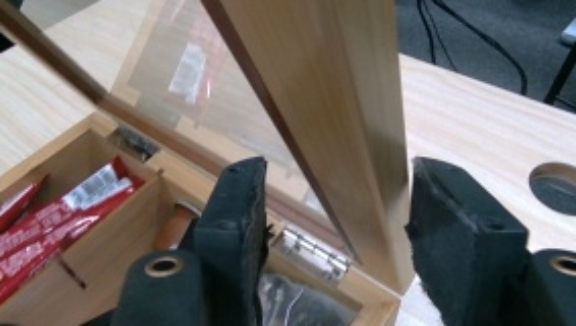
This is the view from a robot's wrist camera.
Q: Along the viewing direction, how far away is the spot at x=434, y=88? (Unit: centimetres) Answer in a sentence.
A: It's about 40 centimetres away.
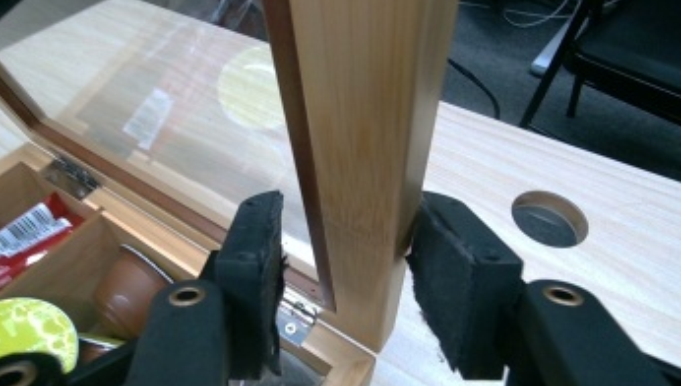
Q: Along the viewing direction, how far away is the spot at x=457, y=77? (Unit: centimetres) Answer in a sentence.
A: It's about 152 centimetres away.
